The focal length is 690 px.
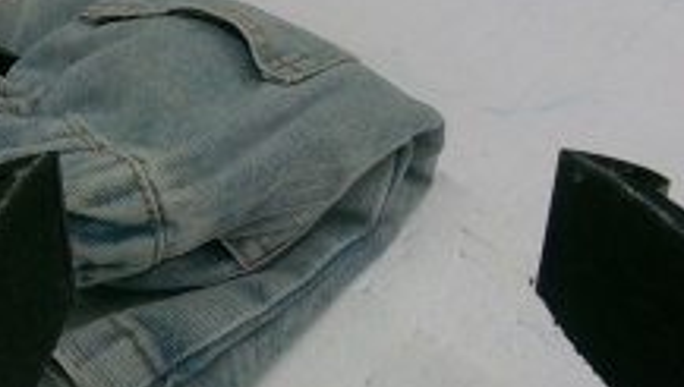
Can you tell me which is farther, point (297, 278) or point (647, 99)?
point (647, 99)

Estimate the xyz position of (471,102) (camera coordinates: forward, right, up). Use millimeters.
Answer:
(295, 52, 37)

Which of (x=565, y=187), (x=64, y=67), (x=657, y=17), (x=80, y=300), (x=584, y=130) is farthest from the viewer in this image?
(x=657, y=17)

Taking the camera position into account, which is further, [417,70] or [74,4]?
[417,70]

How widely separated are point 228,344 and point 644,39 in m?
0.251

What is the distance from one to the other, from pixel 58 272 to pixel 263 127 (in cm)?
9.9

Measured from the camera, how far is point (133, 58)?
211 mm

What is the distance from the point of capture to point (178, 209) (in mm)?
171

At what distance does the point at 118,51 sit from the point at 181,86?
1.07 inches

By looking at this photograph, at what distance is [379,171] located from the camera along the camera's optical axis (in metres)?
0.220

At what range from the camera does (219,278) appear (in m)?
0.194

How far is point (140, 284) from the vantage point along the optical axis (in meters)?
0.184

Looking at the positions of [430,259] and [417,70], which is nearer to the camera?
[430,259]

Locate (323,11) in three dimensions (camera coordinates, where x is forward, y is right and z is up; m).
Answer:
(0.347, -0.011, 0.090)

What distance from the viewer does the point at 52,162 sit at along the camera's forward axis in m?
0.103

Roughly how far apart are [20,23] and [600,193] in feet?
0.742

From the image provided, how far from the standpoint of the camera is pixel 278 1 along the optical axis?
13.89 inches

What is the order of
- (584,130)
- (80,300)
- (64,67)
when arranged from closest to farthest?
(80,300)
(64,67)
(584,130)

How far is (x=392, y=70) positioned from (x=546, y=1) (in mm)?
102

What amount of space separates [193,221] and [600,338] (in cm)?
10.4

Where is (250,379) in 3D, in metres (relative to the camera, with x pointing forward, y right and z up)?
(0.188, -0.026, -0.052)

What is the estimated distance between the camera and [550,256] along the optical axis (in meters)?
0.119

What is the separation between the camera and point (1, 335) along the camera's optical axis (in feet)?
0.264
